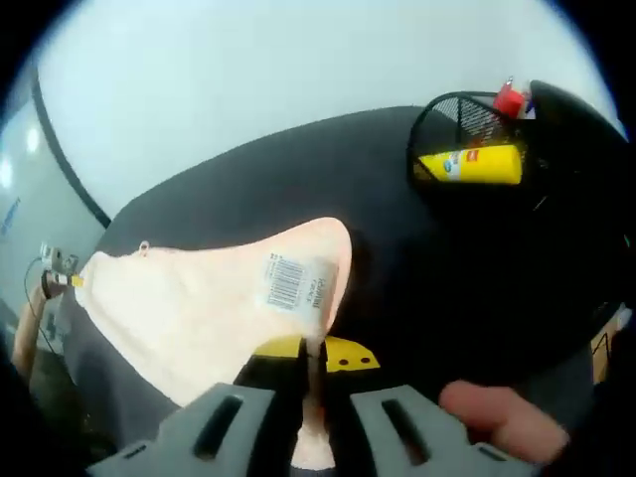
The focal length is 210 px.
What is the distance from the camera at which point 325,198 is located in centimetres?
22.7

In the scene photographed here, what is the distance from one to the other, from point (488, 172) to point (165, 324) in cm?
32.0

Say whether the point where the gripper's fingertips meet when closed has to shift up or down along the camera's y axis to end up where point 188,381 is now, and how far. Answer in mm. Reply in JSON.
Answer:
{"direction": "down", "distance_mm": 65}

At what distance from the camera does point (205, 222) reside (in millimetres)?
270

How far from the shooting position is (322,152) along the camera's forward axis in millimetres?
298

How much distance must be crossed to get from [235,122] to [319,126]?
211 millimetres

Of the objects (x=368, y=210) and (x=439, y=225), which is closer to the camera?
(x=439, y=225)

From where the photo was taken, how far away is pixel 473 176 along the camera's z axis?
12.6 cm

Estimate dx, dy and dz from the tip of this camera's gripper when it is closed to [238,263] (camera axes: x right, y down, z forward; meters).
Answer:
(-0.083, -0.032, 0.055)

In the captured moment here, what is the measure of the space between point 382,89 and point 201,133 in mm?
449

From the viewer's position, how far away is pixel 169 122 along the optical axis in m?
0.394

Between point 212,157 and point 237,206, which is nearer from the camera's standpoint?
point 237,206

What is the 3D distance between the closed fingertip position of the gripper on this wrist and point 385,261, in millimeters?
64

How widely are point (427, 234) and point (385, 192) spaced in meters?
0.068

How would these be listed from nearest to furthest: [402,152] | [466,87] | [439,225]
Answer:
[439,225]
[402,152]
[466,87]

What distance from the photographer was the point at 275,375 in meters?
0.069

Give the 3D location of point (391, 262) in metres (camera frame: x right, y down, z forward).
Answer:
(0.058, 0.020, 0.157)

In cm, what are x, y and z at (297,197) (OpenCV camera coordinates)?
(-2.3, -4.8, 24.2)

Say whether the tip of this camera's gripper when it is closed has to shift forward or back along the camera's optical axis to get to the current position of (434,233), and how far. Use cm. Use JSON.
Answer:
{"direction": "forward", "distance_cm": 3.3}

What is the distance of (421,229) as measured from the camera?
167 mm

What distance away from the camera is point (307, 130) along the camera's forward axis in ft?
1.256

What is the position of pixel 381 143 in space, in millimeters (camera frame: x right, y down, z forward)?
(94, -139, 276)

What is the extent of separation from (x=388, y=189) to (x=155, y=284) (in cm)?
29.5

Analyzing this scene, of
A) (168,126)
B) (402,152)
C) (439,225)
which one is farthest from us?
(168,126)

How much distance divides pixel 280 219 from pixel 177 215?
0.780ft

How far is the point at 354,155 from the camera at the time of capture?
0.269 meters

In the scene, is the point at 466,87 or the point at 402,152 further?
the point at 466,87
